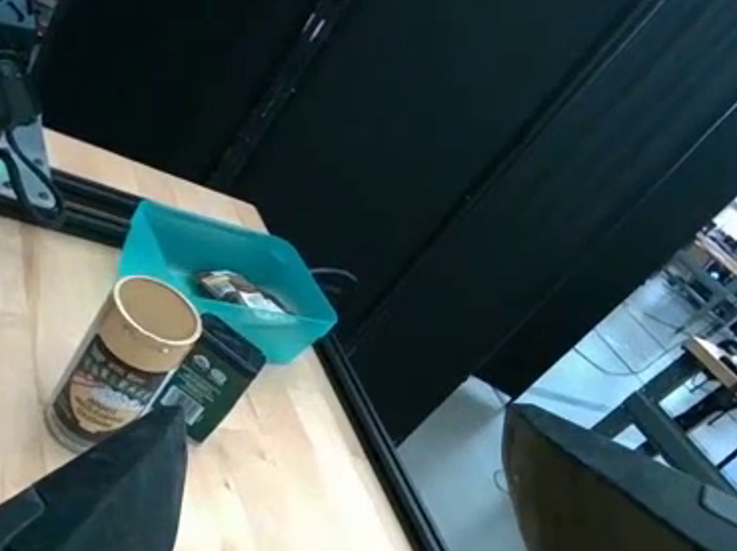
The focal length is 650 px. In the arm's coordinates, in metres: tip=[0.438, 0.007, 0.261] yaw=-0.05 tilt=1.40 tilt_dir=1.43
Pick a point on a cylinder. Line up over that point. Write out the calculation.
Cylinder: at (146, 326)
Spot straight below the gripper: below the image
Error right in the image ≈ -0.016 m
Error up in the image ≈ 0.245 m
Image right, in the arm's axes = (cos(yaw), sin(yaw)) = (cos(-0.05), sin(-0.05)) = (0.999, -0.050)
Image up, in the arm's axes = (-sin(yaw), cos(yaw)) = (0.050, 0.999)
Move = error right × image right + error up × image up = -0.016 × (0.999, -0.050) + 0.245 × (0.050, 0.999) = (-0.004, 0.246) m
Target = tip + move = (0.438, 0.007) + (-0.004, 0.246) = (0.434, 0.253) m
Length of the move = √((-0.004)² + 0.246²) = 0.246 m
Already lined up (within 0.02 m)? 0.246 ≥ 0.02, so no
